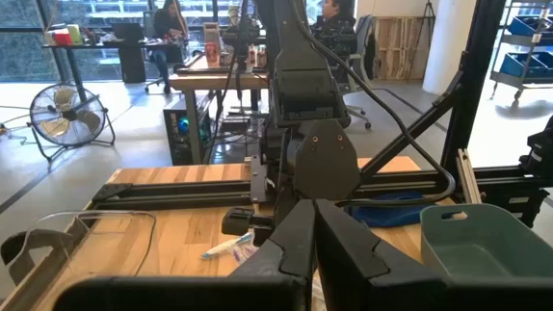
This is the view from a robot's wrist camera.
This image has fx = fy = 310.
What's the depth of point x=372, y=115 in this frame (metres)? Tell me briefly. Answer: 3.7 m, roughly.
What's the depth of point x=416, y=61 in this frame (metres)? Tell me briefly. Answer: 4.7 m, roughly.
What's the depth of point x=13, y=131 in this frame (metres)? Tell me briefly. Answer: 3.5 m, roughly.
